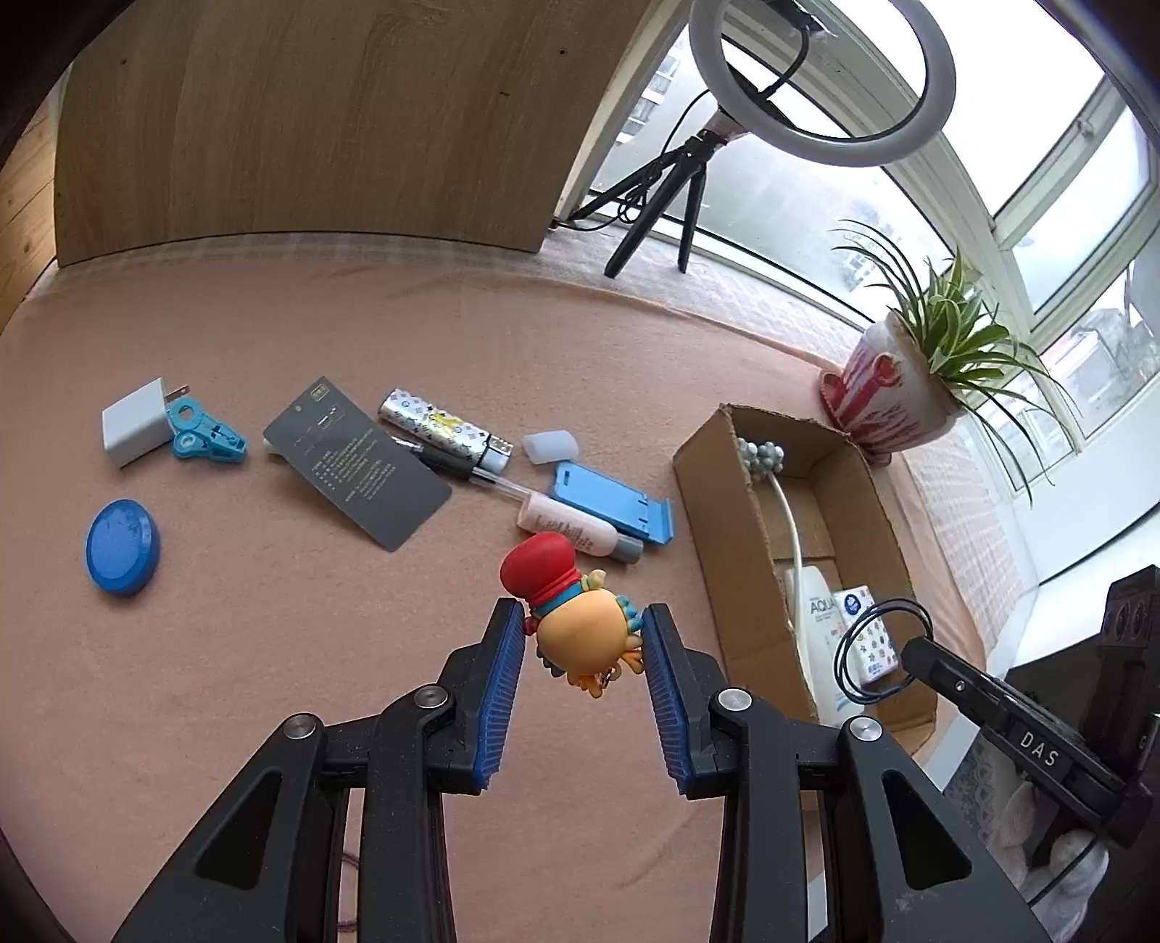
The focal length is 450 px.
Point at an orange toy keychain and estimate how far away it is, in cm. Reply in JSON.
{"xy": [586, 629], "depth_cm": 11.2}
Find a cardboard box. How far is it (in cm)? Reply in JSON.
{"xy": [739, 525], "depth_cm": 24.8}
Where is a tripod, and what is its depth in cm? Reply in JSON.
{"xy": [686, 158], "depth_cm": 35.5}
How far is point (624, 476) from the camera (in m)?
0.29
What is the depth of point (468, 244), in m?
0.36
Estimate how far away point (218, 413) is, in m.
0.20
